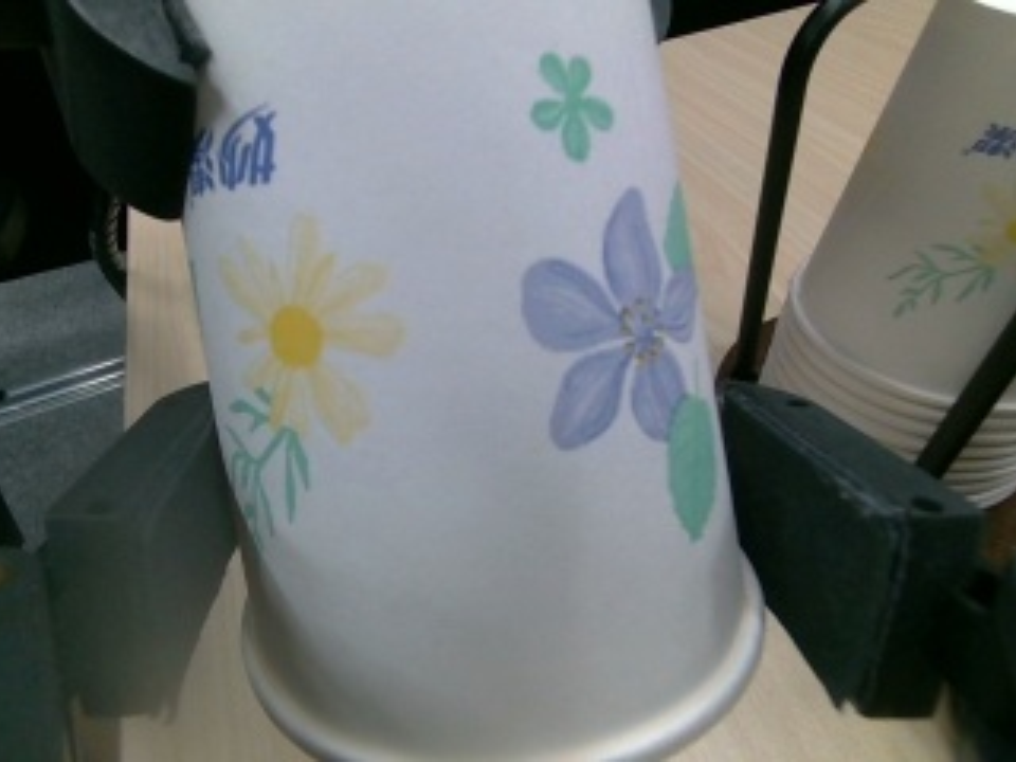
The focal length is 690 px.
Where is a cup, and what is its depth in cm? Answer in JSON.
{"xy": [506, 608], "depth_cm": 5.7}
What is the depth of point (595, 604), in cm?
5.8
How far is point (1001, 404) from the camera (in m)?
0.156
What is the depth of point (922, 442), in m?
0.168
